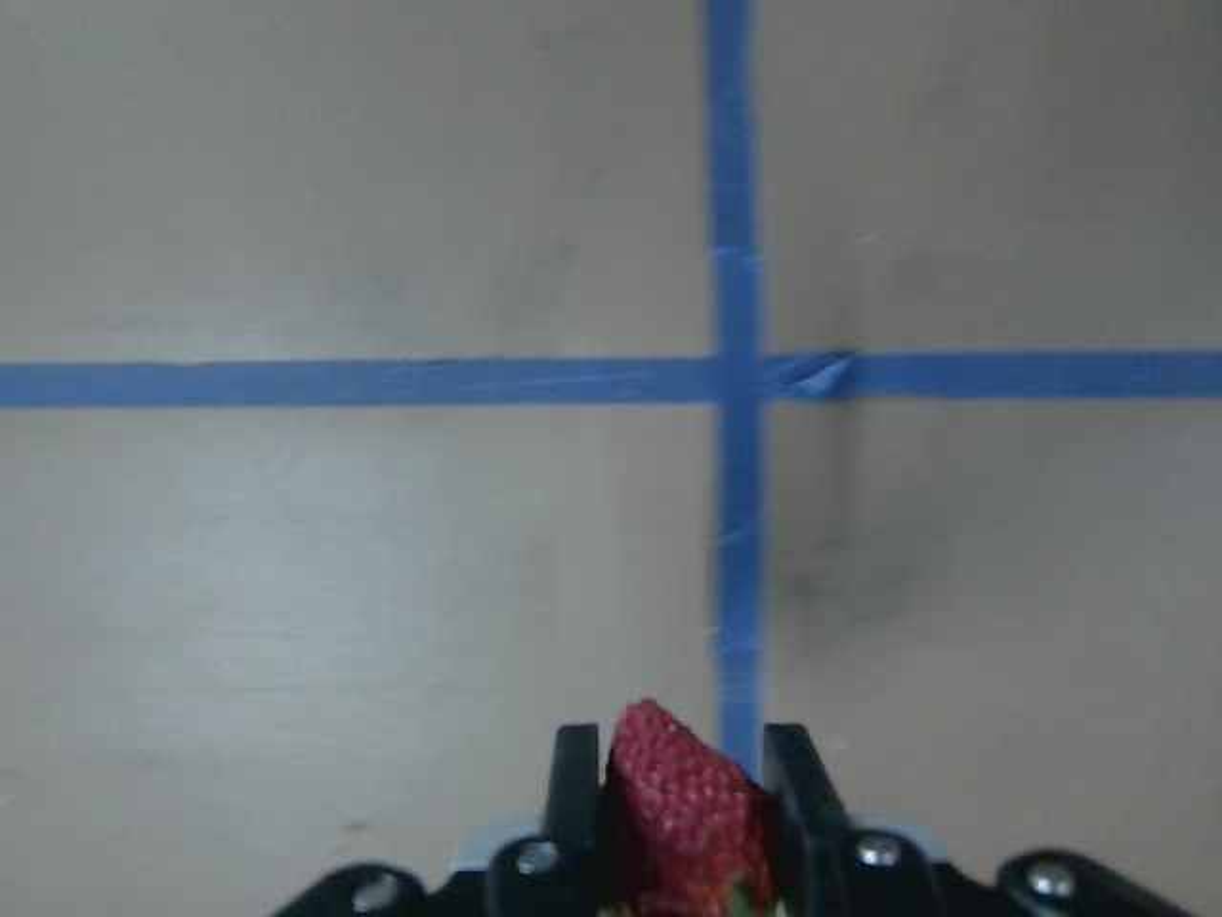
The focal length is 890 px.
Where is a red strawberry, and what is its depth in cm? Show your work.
Location: (684, 816)
Edge pixels: (604, 808), (772, 808)
Size in the image = 772 - 604 = 168 px
Physical size ~ 2.6 cm
Depth = focal length * physical size / size in the image = 890 * 2.6 / 168 = 13.8 cm
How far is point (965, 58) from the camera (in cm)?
17.0
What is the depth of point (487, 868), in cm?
11.2
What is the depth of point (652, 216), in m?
0.18
